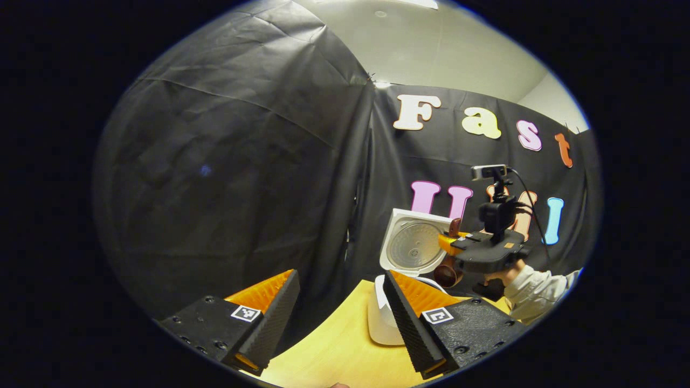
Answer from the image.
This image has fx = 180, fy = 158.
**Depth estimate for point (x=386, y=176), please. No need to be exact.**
Looks like 870 millimetres.

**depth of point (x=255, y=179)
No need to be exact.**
330 millimetres, roughly.

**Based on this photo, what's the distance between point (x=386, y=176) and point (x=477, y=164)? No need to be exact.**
The distance is about 490 millimetres.

